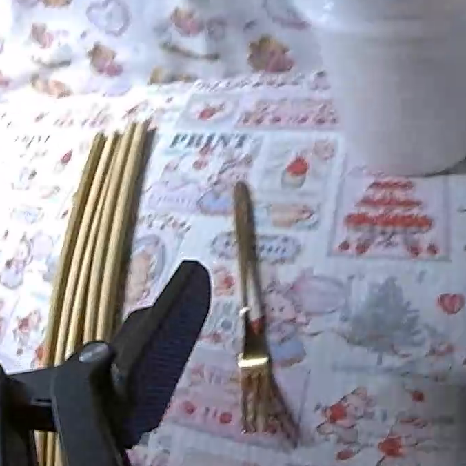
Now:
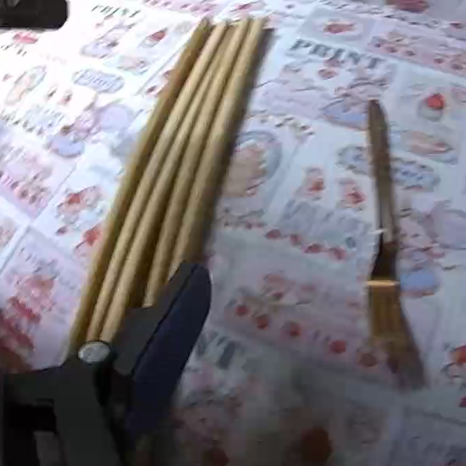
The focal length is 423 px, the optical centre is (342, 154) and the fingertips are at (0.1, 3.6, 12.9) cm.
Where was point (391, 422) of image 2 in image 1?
out of view
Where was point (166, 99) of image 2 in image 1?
[74, 221]
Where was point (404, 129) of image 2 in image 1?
[268, 204]
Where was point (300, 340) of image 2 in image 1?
[195, 416]
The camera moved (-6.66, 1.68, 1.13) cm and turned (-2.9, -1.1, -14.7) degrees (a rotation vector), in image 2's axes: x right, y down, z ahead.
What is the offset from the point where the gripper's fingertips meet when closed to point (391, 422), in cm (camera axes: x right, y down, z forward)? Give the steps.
In image 1: out of view, so can't triangulate
Depth ~ 11.7 cm
Right of the camera ~ 1.6 cm
Down from the camera ~ 8.7 cm
From the fingertips = (right, down, depth) - fingertips = (1.6, 8.7, 11.7) - (0.1, 3.6, 12.9) = (1.5, 5.1, -1.2) cm
If I closed now, would that point be between the fingertips? no
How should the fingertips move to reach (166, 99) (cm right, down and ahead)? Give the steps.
In image 1: (74, 221)
Lens distortion: too large to triangulate
Depth ~ 20.3 cm
Right of the camera ~ -9.0 cm
Down from the camera ~ -2.8 cm
From the fingertips = (right, down, depth) - fingertips = (-9.0, -2.8, 20.3) - (0.1, 3.6, 12.9) = (-9.1, -6.4, 7.4) cm
If I closed now, would that point be between the fingertips? no
